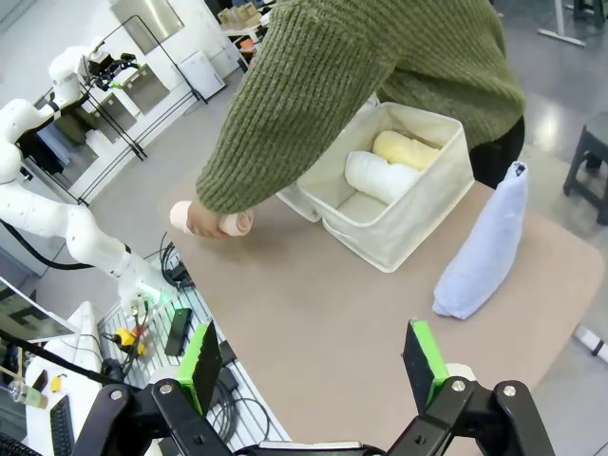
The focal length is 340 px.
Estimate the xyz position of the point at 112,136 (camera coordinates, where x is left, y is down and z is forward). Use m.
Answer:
(2.400, -1.256, 3.736)

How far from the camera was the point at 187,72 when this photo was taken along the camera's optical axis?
142.31 inches

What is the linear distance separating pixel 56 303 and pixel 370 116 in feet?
12.753

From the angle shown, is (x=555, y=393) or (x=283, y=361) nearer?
(x=283, y=361)

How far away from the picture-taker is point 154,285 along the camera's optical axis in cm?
105.3

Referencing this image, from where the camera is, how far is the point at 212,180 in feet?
1.838

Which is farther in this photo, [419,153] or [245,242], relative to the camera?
[245,242]

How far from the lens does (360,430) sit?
0.480 metres

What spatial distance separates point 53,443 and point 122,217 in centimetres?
279.8

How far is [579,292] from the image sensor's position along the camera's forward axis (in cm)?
43.4

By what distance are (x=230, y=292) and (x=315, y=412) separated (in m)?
0.348

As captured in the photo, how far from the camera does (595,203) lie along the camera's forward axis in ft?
4.051

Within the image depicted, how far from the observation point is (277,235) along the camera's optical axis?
2.646ft

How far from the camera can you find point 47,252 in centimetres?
374.1

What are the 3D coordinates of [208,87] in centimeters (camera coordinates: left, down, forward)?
(117.5, -182.2, 385.2)

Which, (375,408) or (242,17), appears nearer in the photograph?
(375,408)

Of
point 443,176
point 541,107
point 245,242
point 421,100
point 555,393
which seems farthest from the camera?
point 541,107

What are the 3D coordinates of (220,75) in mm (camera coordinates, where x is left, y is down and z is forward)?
(1094, -2107, 4093)

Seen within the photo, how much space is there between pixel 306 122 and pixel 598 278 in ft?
1.813

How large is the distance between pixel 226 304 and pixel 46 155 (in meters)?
4.076

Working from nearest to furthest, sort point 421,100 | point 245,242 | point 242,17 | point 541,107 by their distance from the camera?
point 421,100 < point 245,242 < point 541,107 < point 242,17

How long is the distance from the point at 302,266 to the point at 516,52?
273.7 cm

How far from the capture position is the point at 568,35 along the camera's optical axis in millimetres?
1979
